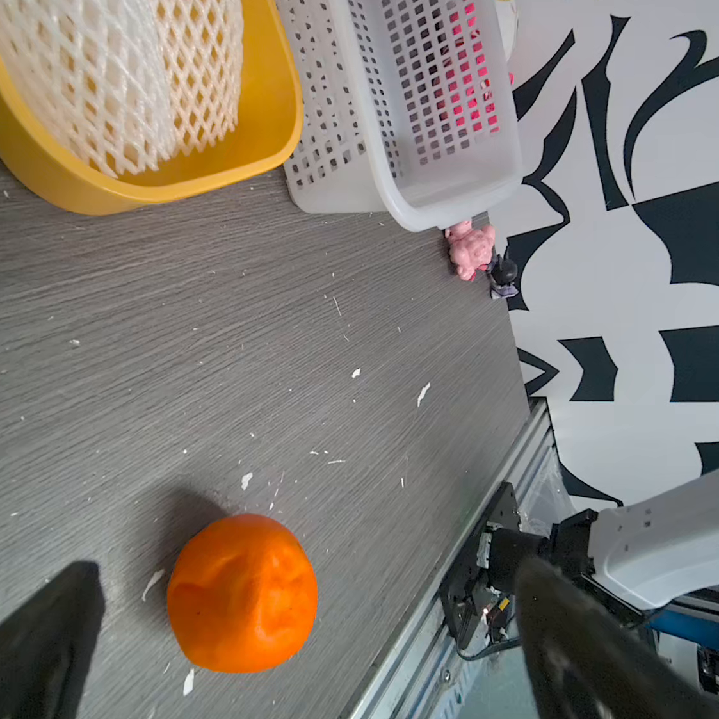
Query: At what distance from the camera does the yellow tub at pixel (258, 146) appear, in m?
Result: 0.24 meters.
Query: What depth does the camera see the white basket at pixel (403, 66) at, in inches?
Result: 17 inches.
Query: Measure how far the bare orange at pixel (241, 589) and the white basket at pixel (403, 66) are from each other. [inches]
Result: 18 inches.
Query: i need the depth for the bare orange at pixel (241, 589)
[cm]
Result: 20 centimeters.
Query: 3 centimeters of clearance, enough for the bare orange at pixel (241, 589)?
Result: No.
